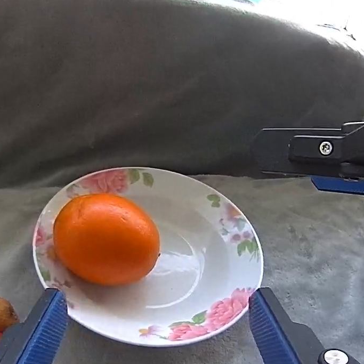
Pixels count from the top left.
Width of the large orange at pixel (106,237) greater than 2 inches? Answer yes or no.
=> yes
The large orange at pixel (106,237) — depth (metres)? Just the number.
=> 0.205
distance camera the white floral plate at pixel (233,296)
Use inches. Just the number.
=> 9.0
